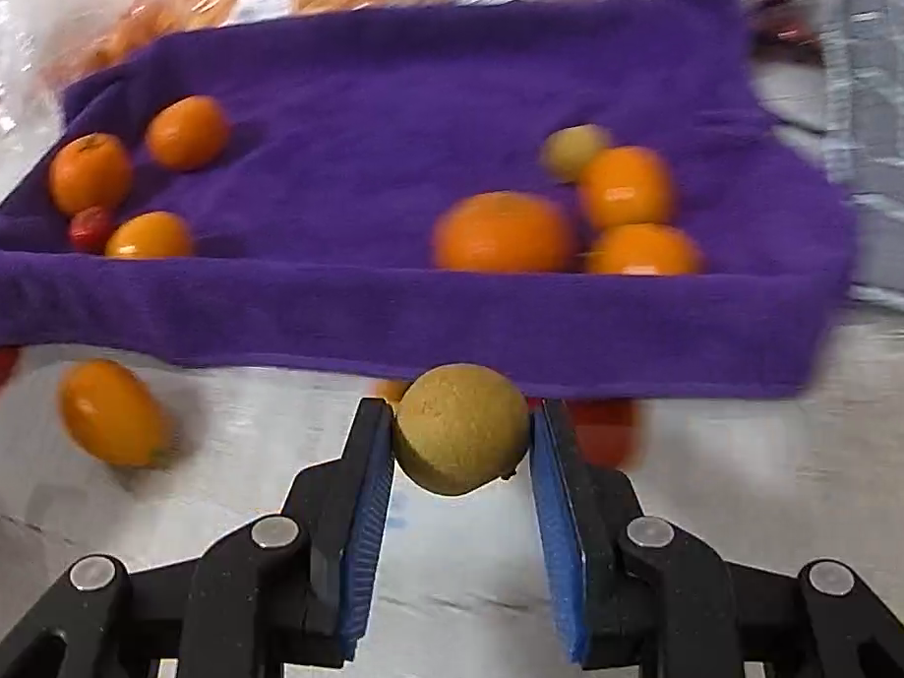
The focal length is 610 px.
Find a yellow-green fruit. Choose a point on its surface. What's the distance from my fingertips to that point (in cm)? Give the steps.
Where the fingertips would meet: at (467, 429), depth ≈ 12.9 cm
Yellow-green fruit: at (462, 429), depth ≈ 10.4 cm
Ahead = object depth − fingertip depth = 10.4 − 12.9 = -2.5 cm
Right of the fingertips ≈ -0.1 cm
Down from the fingertips ≈ -0.7 cm
Straight-line distance = √(ahead² + right² + down²) = √((-2.5)² + (-0.1)² + (-0.7)²) = 2.6 cm
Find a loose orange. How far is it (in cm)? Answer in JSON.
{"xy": [111, 412], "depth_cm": 16.1}
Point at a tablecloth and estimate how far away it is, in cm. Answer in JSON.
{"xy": [746, 530], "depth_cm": 14.2}
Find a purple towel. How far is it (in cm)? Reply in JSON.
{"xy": [411, 107], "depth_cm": 30.2}
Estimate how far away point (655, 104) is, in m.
0.275
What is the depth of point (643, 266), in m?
0.176
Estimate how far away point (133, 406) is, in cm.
16.4
